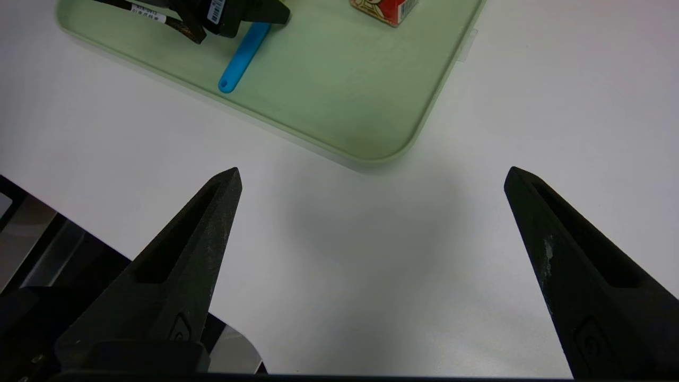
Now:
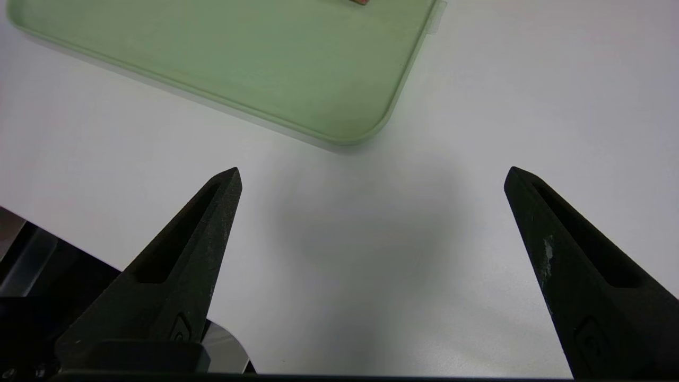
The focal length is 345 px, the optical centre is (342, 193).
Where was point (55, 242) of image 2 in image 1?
[82, 233]
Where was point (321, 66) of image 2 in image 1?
[350, 86]
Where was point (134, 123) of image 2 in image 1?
[167, 130]
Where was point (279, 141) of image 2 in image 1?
[305, 157]
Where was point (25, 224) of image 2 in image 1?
[56, 215]
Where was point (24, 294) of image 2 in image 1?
[49, 284]
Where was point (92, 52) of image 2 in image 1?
[131, 58]
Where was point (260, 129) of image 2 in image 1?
[288, 144]
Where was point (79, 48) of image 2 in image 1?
[120, 54]
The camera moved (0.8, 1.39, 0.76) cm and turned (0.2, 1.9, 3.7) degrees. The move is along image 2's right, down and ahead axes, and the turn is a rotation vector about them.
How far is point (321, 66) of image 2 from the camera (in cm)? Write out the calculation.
Match in image 1: (350, 86)
Lens distortion: small
Corrected for the turn = (350, 86) rotated by (-0.2, -1.9, -3.7) degrees = (332, 87)
Disparity in y = 87 - 66 = 21 px
Pixels from centre = 87 - 193 = -106 px
Depth = (focal length × move down - pixels from centre × move ahead) / disparity = (345 × 1.39 - (-106) × 0.76) / 21 = (479.55 - (-80.56)) / 21 = 560.11 / 21 = 26.7 cm
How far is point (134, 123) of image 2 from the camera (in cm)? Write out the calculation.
Match in image 1: (167, 130)
Lens distortion: small
Corrected for the turn = (167, 130) rotated by (-0.2, -1.9, -3.7) degrees = (149, 142)
Disparity in y = 142 - 123 = 19 px
Pixels from centre = 142 - 193 = -51 px
Depth = (focal length × move down - pixels from centre × move ahead) / disparity = (345 × 1.39 - (-51) × 0.76) / 19 = (479.55 - (-38.76)) / 19 = 518.31 / 19 = 27.3 cm
